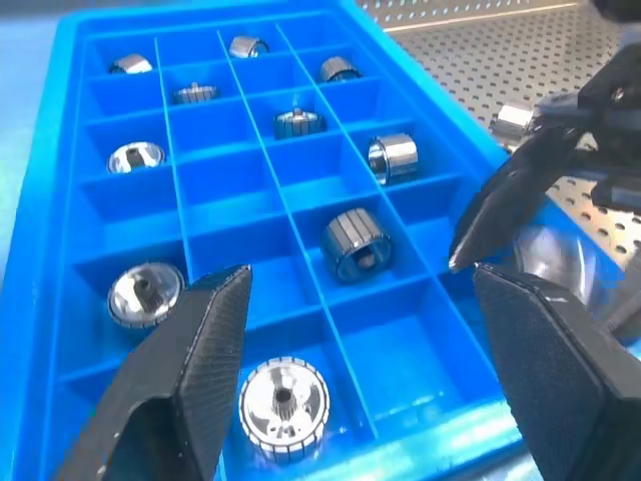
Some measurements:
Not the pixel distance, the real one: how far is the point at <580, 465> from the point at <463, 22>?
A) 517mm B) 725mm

A)

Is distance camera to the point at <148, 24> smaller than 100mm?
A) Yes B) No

B)

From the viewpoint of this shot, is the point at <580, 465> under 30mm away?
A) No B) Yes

A)

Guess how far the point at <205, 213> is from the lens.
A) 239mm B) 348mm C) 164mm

A)

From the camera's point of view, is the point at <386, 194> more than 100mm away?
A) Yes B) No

A)

